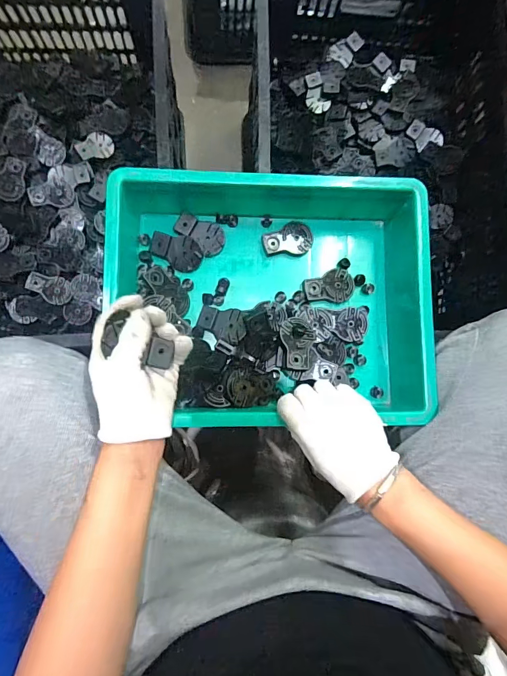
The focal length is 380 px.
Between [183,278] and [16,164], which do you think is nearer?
[183,278]

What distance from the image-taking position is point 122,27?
0.606 m

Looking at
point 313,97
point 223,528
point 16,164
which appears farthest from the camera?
point 313,97

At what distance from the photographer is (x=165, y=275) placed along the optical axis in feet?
1.468

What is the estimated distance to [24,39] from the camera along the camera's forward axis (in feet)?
1.971

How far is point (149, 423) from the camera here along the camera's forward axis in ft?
1.076

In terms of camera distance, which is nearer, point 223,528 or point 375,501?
point 375,501

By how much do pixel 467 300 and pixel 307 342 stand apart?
0.345 m

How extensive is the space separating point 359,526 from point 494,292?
0.391 meters

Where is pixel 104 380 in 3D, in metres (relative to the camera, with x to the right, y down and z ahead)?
(-0.129, 0.036, 0.326)

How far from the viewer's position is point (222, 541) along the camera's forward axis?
0.416 metres

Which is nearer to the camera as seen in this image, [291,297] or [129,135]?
[291,297]

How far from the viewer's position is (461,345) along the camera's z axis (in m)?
0.388

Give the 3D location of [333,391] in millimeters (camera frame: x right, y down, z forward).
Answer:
(83, 55, 391)

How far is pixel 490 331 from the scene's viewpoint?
369 mm

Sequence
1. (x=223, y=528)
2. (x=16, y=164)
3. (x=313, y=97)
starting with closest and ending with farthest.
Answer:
(x=223, y=528) < (x=16, y=164) < (x=313, y=97)

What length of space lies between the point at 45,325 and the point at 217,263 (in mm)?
308

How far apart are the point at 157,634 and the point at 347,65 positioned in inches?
31.66

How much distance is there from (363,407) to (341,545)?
6.51 inches

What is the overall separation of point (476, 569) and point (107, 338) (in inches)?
14.43

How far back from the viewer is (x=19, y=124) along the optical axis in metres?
0.576

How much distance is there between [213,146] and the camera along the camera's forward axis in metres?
0.799

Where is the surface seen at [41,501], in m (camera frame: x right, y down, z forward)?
(-0.181, 0.140, 0.323)
